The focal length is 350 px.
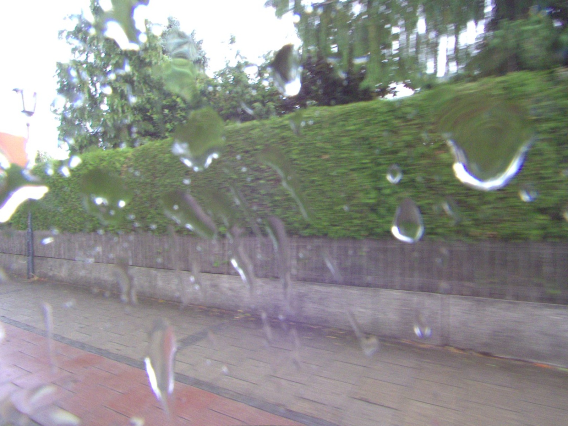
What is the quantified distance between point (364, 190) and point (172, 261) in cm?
327

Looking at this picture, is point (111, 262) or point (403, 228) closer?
point (403, 228)

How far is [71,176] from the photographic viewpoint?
6791mm

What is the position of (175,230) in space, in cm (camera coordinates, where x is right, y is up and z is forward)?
(-168, -26, 532)

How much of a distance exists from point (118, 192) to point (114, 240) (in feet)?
2.96

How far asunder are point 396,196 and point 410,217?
257mm

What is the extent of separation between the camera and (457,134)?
3483 millimetres

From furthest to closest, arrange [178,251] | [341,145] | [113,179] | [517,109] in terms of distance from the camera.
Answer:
[113,179] > [178,251] > [341,145] > [517,109]

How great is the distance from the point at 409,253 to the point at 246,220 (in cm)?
208

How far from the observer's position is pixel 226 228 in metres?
4.84

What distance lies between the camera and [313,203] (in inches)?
166

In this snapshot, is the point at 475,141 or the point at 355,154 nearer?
the point at 475,141

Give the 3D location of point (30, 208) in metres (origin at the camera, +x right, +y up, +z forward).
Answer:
(-5.71, 0.10, 7.54)

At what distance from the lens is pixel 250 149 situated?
181 inches

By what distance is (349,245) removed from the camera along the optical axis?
407 centimetres

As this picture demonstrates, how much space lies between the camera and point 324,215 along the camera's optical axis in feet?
13.6

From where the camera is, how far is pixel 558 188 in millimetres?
3128

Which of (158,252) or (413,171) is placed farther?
(158,252)

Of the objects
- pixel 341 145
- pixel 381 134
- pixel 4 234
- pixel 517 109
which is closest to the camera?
pixel 517 109

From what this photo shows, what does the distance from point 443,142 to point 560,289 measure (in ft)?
5.30

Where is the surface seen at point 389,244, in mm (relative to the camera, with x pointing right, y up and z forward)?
(1144, -334, 3865)

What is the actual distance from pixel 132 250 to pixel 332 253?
12.2 feet

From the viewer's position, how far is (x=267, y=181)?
14.7ft
